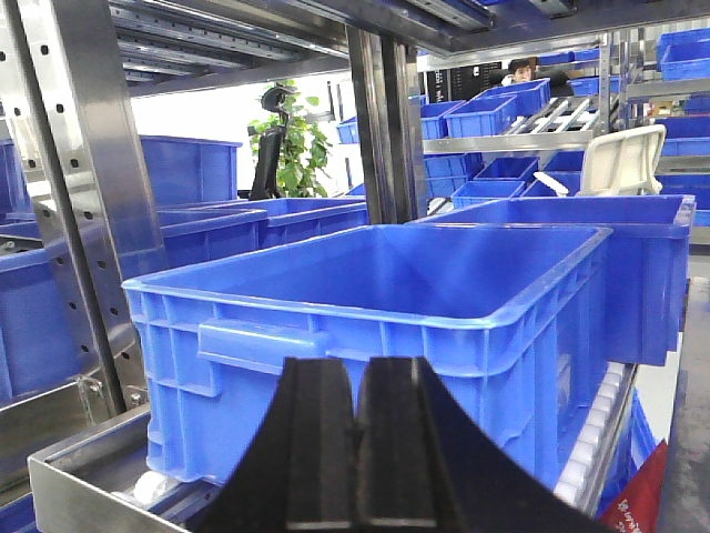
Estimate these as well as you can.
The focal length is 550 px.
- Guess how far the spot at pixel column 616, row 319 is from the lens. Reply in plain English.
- From the lens, the spot at pixel column 616, row 319 is about 65.1 centimeters away.
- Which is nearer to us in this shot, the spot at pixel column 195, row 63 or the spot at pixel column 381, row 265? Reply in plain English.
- Between the spot at pixel column 381, row 265 and the spot at pixel column 195, row 63, the nearer to the camera turns out to be the spot at pixel column 381, row 265.
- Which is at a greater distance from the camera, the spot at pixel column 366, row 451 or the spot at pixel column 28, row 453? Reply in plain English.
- When the spot at pixel column 366, row 451 and the spot at pixel column 28, row 453 are compared by camera distance, the farther is the spot at pixel column 28, row 453.
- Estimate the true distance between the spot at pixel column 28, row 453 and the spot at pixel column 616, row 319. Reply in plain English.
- The estimated distance from the spot at pixel column 616, row 319 to the spot at pixel column 28, row 453 is 65.8 centimeters.
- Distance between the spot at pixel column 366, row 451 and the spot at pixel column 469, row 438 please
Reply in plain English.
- The distance of the spot at pixel column 366, row 451 from the spot at pixel column 469, row 438 is about 1.7 centimeters.
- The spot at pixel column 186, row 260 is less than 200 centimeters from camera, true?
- Yep.
